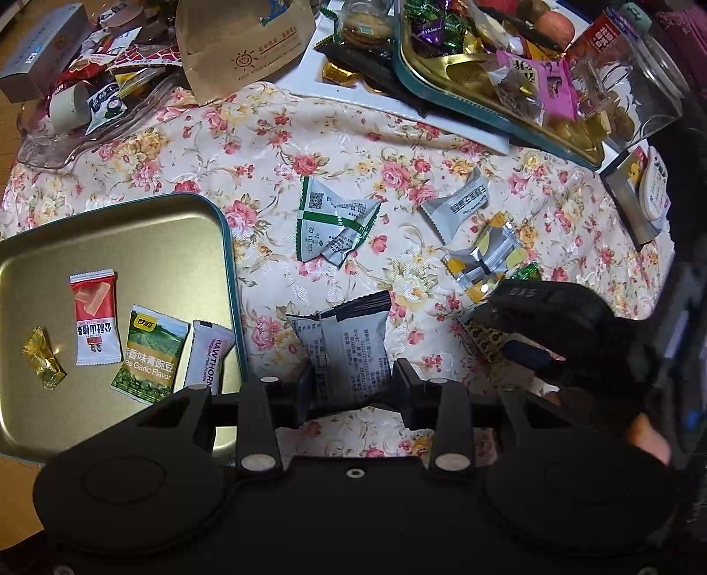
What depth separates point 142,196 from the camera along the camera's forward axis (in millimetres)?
239

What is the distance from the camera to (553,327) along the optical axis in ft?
0.477

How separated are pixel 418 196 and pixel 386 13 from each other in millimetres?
218

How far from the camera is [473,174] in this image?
0.281 m

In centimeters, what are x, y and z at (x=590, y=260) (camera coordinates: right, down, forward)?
(27.4, -3.2, 31.5)

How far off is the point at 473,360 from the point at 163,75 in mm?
393

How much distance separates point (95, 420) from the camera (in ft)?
0.648

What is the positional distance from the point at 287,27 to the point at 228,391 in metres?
0.328

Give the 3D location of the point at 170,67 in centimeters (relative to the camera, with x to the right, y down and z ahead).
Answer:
(-17.7, -21.0, 22.2)

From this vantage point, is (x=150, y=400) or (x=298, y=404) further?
(x=150, y=400)

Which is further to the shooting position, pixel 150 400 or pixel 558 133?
pixel 558 133

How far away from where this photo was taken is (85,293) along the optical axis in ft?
0.671

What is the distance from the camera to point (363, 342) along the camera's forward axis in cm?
14.1

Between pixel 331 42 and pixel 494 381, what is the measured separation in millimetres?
368

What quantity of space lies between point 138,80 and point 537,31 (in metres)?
0.442

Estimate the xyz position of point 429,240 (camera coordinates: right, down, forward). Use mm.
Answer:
(62, -41, 278)

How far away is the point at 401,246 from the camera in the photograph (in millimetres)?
273

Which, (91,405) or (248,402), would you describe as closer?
(248,402)

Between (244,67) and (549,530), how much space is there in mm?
344

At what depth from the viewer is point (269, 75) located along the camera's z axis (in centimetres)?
26.9

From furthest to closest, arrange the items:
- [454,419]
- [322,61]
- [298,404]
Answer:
1. [322,61]
2. [298,404]
3. [454,419]

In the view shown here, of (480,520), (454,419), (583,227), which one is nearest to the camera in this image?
(480,520)

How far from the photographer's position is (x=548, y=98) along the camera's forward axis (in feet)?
0.860
